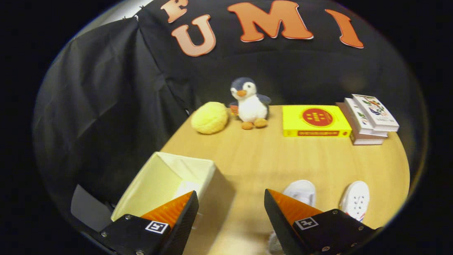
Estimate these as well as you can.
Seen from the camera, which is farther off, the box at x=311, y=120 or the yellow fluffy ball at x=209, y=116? The yellow fluffy ball is further.
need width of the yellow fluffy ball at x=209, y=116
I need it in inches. It's about 6.0 inches across.
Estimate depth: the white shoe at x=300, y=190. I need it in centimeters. Close to 26.7 centimeters.
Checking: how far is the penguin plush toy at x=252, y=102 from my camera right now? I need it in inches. It's roughly 19.6 inches from the lens.
